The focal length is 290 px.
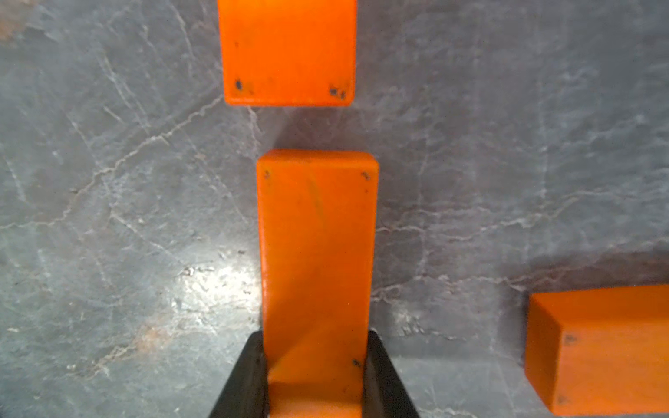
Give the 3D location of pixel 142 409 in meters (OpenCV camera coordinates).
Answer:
(-0.076, 0.074, 0.115)

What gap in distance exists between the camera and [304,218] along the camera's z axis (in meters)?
0.071

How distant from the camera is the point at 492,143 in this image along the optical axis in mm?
80

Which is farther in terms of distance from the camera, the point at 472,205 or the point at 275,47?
the point at 472,205

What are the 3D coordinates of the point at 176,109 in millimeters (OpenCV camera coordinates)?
(-45, -26, 78)

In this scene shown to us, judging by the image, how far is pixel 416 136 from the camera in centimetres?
8.0

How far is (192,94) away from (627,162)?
0.118 m

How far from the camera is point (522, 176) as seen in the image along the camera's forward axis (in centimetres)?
8.3

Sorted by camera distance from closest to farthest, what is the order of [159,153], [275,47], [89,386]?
[275,47] → [159,153] → [89,386]

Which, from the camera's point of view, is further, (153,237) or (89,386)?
(89,386)

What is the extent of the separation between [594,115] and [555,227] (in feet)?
0.096

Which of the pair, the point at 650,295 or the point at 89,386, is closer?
the point at 650,295

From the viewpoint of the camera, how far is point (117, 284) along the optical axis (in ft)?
0.319

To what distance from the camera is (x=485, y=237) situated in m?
0.089

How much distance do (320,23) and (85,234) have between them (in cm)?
9.6

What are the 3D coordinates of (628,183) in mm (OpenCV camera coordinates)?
(78, -7, 83)

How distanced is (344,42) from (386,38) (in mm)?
18

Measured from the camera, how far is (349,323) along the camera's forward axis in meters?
0.080

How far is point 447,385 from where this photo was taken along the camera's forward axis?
0.349 ft

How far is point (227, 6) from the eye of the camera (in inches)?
2.27

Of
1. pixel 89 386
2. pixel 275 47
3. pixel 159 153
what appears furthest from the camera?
pixel 89 386

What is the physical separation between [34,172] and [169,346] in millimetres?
69
